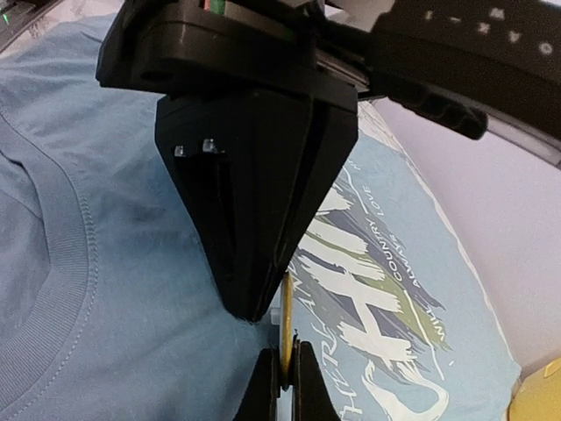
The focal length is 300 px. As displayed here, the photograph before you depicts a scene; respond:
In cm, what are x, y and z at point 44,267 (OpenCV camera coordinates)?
(-9.7, 2.5, 10.0)

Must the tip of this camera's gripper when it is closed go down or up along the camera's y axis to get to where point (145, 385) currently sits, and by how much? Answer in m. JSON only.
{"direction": "down", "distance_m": 0.019}

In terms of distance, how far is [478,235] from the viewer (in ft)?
1.665

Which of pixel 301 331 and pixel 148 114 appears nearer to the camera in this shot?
pixel 301 331

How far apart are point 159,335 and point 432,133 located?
713 millimetres

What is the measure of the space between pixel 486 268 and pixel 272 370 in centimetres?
58.1

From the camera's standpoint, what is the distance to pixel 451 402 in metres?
0.202

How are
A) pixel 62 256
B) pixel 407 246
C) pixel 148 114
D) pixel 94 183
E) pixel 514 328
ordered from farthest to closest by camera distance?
pixel 514 328 → pixel 407 246 → pixel 148 114 → pixel 94 183 → pixel 62 256

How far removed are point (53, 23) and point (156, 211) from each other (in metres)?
0.245

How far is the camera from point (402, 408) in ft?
0.551

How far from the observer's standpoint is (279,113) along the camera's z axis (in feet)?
0.241

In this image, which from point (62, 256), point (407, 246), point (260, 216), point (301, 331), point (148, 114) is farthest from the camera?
point (407, 246)

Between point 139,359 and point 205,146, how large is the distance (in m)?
0.089

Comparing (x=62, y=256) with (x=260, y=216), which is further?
(x=62, y=256)

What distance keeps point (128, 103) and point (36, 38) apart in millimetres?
124

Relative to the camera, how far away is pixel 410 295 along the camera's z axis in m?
0.268

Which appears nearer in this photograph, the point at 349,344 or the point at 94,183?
the point at 94,183

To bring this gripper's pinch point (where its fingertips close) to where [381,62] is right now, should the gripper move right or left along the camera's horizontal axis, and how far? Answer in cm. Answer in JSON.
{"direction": "right", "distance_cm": 2.1}

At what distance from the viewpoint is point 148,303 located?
0.400 ft

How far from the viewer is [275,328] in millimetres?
150

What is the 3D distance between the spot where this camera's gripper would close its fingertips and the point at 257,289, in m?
0.026

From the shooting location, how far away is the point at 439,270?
1.160 ft

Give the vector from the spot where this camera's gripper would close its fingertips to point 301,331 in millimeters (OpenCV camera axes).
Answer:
(15, 20, 71)

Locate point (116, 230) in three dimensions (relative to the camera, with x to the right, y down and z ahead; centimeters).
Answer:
(-7.6, 1.1, 13.3)

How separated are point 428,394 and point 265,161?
23.8cm

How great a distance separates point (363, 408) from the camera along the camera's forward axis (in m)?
0.152

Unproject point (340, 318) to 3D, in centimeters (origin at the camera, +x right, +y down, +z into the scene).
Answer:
(4.5, 7.4, 19.1)
